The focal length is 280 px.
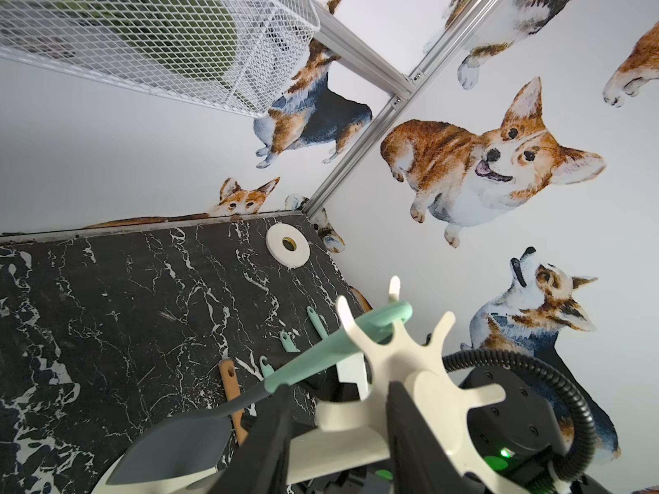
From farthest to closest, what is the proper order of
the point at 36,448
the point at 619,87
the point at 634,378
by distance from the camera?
the point at 634,378
the point at 619,87
the point at 36,448

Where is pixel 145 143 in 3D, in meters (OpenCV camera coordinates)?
(-0.258, -0.137, 0.398)

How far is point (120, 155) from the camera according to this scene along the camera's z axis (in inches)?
15.41

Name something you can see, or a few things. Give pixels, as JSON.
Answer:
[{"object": "spatula", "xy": [334, 347]}]

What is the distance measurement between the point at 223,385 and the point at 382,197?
0.532m

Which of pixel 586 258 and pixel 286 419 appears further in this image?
pixel 586 258

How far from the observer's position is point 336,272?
2.514 ft

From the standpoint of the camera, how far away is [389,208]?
725 millimetres

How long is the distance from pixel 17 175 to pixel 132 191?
12.5 cm

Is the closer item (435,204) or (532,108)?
(532,108)

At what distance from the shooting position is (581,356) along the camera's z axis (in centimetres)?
51.7

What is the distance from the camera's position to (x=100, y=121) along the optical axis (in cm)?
34.1

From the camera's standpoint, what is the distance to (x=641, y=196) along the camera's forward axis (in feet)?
1.441

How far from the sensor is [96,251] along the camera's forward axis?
0.433 meters

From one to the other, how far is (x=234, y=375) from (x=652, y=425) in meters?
0.722

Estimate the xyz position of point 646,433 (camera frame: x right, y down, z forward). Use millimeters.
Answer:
(561, 309, 470)

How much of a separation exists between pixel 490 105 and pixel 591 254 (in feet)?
1.089

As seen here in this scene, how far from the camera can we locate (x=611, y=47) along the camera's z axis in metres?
0.437
